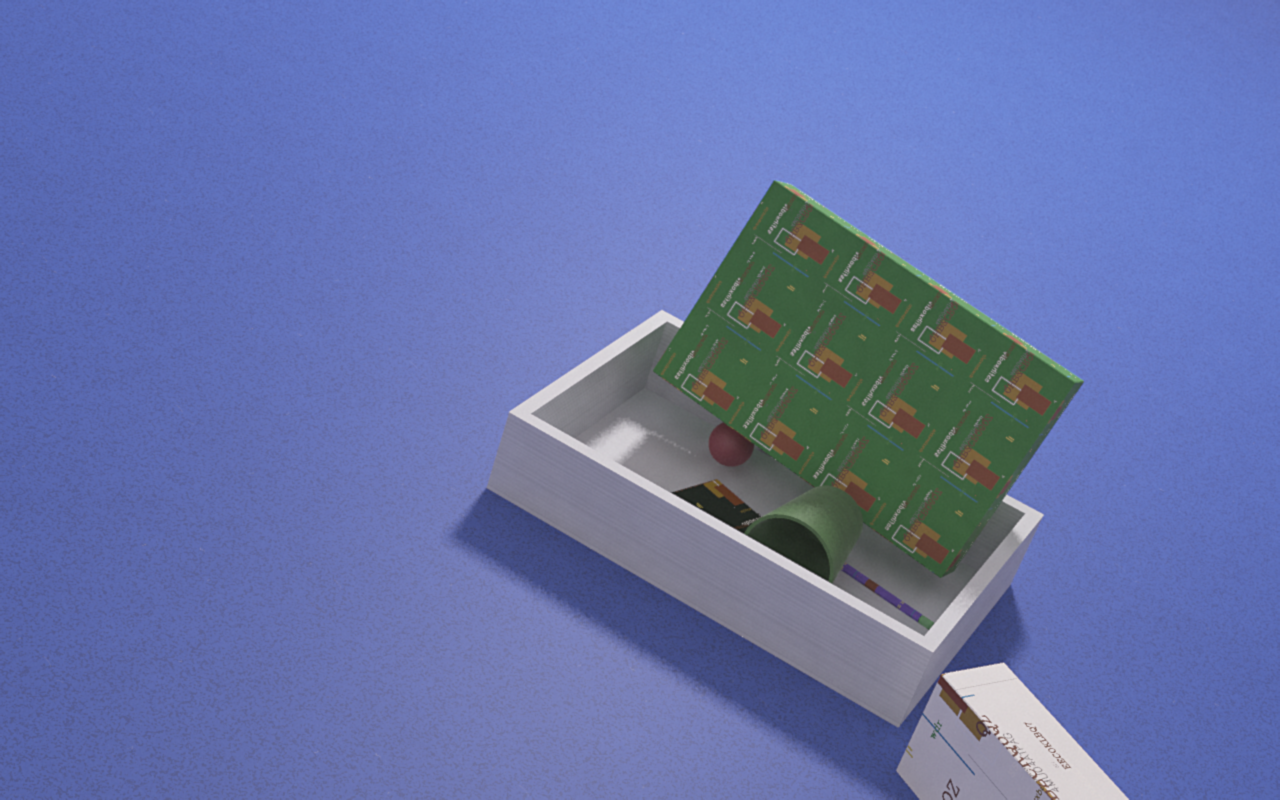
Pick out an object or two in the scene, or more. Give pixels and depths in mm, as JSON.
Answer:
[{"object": "ball", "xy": [729, 446], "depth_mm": 1771}, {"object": "cup", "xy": [822, 518], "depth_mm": 1625}]

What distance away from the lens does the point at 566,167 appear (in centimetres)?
221.1

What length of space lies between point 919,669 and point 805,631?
9.3 centimetres

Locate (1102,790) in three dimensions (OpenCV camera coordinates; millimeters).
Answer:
(314, 265, 1408)

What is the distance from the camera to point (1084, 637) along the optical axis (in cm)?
173.5

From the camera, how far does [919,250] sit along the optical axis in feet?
7.507

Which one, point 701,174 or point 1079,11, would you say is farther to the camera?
point 1079,11

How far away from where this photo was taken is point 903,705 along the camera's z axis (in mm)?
1552

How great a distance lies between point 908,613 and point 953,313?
0.246 m

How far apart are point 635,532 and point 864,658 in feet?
0.668

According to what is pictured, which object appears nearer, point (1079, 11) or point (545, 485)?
point (545, 485)

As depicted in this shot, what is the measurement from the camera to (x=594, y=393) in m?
1.753

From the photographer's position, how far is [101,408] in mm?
1613

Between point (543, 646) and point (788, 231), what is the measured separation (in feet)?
1.398

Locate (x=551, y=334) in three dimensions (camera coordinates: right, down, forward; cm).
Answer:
(-8.1, -6.0, 190.6)

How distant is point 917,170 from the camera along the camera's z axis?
2477mm

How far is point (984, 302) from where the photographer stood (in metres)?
2.224

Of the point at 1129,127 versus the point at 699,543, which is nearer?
the point at 699,543
